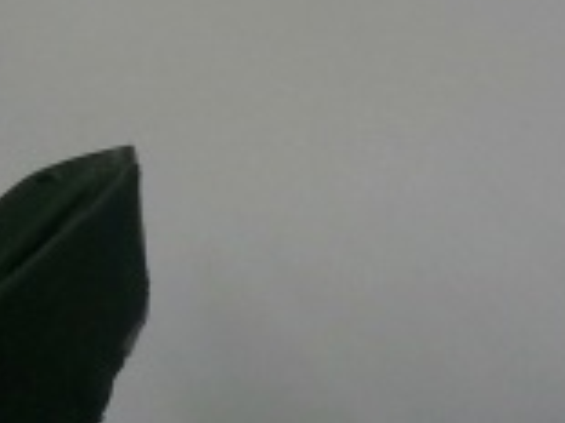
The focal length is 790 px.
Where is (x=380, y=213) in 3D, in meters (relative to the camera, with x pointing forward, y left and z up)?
(0.200, -0.025, 0.000)

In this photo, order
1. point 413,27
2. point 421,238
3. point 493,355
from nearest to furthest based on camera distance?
point 493,355 < point 421,238 < point 413,27

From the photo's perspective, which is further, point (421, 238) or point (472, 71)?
point (472, 71)

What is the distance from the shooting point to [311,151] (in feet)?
0.709

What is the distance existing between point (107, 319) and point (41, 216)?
0.013 meters

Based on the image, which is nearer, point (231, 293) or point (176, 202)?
point (231, 293)

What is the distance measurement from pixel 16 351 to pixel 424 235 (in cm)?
13.6

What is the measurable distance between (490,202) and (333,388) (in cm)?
6.5

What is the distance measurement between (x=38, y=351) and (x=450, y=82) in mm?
180

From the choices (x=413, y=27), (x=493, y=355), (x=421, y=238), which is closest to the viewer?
(x=493, y=355)

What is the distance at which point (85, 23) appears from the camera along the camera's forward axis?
26.2cm

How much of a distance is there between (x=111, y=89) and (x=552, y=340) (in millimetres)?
144

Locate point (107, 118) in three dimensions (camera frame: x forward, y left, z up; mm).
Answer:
(231, 48, 27)

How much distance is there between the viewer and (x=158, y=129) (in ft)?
0.743

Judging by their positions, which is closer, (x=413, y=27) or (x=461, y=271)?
(x=461, y=271)

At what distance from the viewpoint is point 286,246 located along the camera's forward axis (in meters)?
0.195

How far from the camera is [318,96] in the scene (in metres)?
0.231

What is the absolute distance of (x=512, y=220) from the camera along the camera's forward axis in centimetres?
19.5

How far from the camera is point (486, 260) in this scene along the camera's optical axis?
0.614 ft

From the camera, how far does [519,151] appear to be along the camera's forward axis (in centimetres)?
21.0

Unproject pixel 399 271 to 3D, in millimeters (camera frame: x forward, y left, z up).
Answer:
(187, -28, -14)

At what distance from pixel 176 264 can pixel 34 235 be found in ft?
0.393

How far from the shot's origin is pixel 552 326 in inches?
6.83
